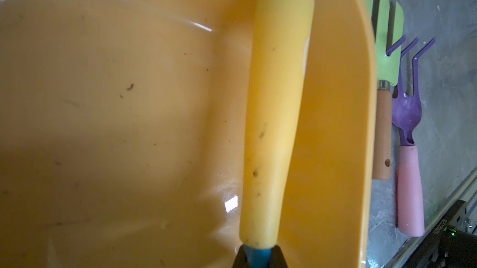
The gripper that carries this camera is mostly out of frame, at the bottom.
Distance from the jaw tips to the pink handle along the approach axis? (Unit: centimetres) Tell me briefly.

Roughly 10.8 centimeters ahead of the tips.

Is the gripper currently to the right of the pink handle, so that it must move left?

no

